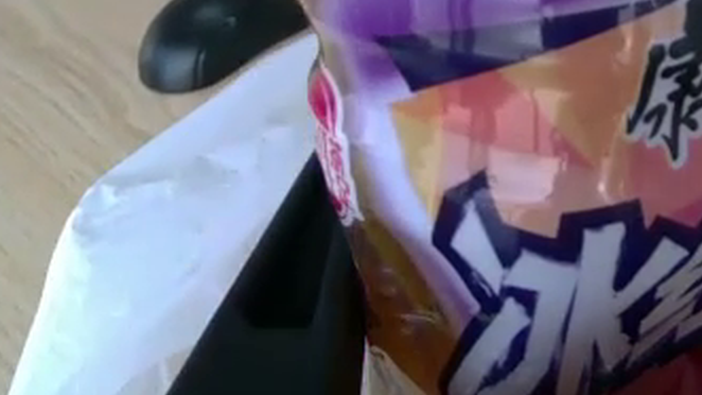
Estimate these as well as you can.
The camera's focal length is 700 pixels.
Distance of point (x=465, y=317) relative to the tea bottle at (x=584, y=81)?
30 mm
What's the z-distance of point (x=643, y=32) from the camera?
55 mm
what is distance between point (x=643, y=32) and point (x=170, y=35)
298 mm
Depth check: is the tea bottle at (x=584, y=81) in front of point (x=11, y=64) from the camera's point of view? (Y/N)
Y
